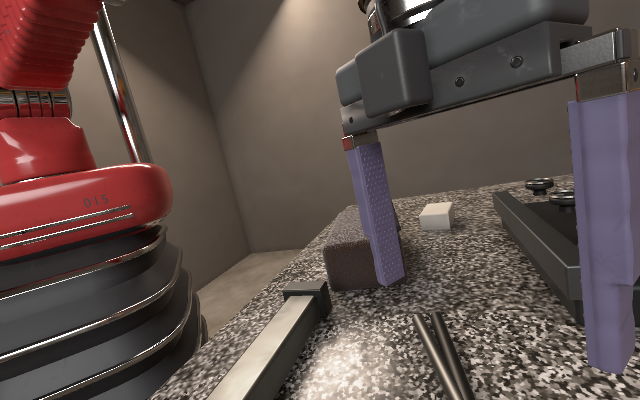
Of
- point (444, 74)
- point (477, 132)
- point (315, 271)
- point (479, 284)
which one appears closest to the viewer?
point (444, 74)

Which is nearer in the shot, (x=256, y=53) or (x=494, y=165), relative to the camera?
(x=494, y=165)

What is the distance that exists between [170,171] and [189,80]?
0.811 metres

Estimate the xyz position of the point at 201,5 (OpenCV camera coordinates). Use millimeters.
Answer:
(-953, -1565, 2293)

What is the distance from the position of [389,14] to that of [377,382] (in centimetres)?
33.2

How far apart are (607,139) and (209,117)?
2.644 meters

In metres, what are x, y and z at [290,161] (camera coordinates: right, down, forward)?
(-0.242, -0.315, 2.334)

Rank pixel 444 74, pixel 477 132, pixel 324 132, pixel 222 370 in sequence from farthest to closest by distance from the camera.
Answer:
pixel 324 132
pixel 477 132
pixel 222 370
pixel 444 74

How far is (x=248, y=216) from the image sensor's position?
102.62 inches

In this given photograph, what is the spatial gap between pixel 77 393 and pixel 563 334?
692mm

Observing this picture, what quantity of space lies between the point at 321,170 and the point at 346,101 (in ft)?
6.766

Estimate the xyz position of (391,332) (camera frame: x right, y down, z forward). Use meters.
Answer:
(0.095, 0.176, 0.378)

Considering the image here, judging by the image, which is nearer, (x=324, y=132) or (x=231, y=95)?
(x=324, y=132)

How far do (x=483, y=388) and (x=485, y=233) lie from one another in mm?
427

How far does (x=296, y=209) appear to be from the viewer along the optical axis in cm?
241.7

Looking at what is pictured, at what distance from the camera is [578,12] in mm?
116

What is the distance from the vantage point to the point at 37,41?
0.422 m

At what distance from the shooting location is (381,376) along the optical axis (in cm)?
31.2

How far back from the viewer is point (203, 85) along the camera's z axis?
7.951ft

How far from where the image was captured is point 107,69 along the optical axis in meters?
0.681

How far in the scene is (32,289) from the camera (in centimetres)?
45.8

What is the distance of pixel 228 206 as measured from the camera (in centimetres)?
249.2

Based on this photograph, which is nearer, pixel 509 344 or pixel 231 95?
pixel 509 344
